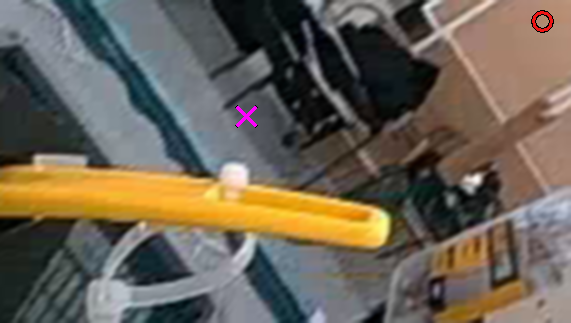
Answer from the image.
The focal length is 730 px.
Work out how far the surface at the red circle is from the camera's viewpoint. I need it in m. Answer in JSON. {"value_m": 3.23}
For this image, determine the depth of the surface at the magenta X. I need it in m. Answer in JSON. {"value_m": 3.66}
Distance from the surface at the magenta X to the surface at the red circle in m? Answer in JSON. {"value_m": 1.48}
